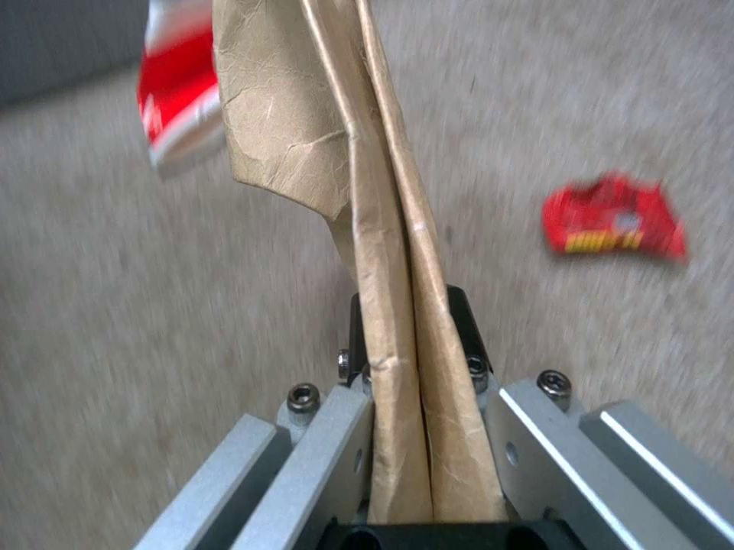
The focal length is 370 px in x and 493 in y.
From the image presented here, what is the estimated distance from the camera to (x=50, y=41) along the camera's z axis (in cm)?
31.4

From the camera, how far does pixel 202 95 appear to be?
0.893 ft

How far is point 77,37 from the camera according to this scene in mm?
321

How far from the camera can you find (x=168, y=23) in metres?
0.276

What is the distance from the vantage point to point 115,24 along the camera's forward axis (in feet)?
1.085

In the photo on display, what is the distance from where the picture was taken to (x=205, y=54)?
0.285 m

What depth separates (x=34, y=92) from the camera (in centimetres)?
32.8

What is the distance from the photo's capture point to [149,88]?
0.279m
